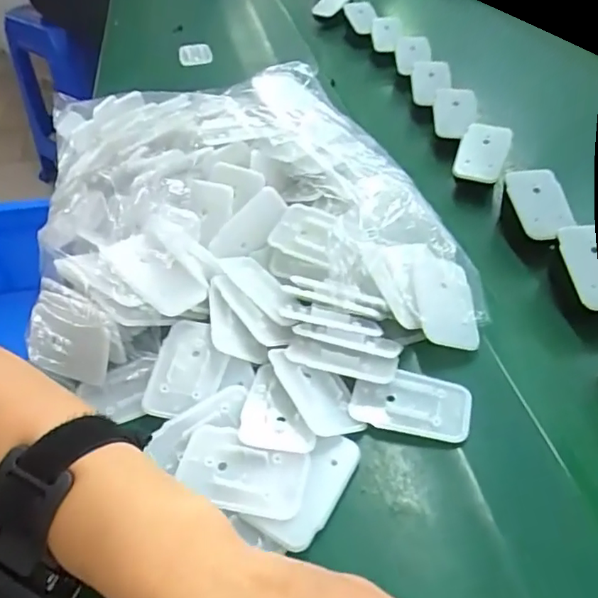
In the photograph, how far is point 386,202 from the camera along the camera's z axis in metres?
0.366

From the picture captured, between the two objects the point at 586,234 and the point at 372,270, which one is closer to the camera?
the point at 372,270

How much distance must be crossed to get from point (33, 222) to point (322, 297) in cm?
48.9

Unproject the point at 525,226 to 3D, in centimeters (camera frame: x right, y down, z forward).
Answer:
(17.3, -5.5, 40.3)

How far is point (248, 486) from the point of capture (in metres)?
0.282

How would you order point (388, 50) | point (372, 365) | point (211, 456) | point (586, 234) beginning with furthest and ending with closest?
1. point (388, 50)
2. point (586, 234)
3. point (372, 365)
4. point (211, 456)

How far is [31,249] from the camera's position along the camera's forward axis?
703 mm

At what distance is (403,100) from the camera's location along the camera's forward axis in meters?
0.626

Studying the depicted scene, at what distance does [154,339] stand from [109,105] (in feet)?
0.825

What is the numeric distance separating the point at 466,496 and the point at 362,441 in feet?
0.205

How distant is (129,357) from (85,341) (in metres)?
0.029

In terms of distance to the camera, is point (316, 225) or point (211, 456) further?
point (316, 225)

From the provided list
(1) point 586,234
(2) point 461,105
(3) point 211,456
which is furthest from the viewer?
(2) point 461,105

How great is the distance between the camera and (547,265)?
1.305 feet

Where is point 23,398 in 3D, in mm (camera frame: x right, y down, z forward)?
(-128, 46, 247)

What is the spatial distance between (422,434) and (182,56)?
0.590m

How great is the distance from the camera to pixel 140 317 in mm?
342

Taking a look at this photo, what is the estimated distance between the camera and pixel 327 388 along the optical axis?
0.319 metres

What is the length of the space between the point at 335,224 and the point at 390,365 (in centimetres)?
10.9

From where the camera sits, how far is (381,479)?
29.2 centimetres

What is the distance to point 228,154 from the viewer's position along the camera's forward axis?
394 mm

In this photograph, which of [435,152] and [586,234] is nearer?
[586,234]

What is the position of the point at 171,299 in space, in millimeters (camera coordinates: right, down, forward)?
(-83, 0, 346)
